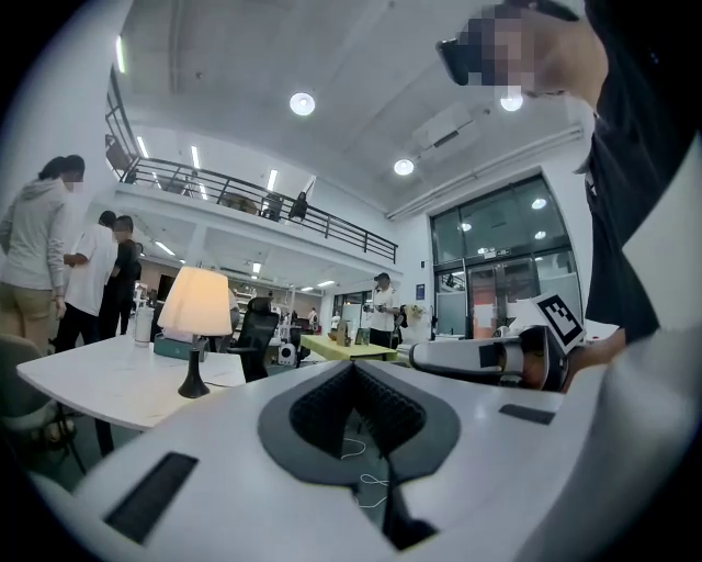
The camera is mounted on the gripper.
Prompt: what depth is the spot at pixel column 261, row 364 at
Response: Approximately 121.1 centimetres.

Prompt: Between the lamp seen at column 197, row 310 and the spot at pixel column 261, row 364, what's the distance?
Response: Estimated: 115.9 centimetres.

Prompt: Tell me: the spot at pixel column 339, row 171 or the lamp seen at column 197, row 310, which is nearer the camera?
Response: The nearer one is the lamp seen at column 197, row 310.

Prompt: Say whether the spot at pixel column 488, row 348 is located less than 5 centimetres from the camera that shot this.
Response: no

